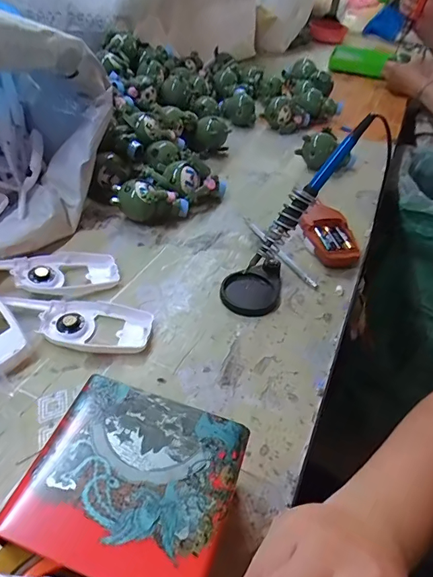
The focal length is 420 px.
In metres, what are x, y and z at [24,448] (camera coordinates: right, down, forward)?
(-0.159, 0.132, 0.344)

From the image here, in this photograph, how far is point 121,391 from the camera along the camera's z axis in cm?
28.4

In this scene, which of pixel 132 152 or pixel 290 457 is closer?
pixel 290 457

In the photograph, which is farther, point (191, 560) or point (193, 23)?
point (193, 23)

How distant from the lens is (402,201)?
0.766m

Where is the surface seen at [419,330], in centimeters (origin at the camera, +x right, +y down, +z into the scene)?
(40.8, 8.4, 83.8)

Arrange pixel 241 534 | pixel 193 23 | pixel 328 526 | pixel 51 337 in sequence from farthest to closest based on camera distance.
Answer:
pixel 193 23
pixel 51 337
pixel 241 534
pixel 328 526

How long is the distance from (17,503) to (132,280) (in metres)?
0.298

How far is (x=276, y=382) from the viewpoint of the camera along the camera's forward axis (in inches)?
16.19

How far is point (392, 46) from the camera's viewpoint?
1.557 metres

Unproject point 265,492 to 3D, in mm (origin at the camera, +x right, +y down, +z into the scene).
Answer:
(39, 163, 333)

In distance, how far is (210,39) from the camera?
3.831ft

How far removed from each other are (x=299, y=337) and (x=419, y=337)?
1.641ft

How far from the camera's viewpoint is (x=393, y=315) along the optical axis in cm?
84.5

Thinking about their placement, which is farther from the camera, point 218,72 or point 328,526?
point 218,72

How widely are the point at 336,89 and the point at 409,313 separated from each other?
0.605m

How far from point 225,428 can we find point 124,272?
0.285 meters

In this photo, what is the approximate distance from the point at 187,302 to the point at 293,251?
0.573 feet

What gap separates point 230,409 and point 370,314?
559 millimetres

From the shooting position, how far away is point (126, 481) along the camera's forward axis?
9.57 inches

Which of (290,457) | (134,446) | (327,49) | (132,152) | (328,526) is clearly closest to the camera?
(328,526)

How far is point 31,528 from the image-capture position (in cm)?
22.3

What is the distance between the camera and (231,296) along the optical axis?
0.479 meters
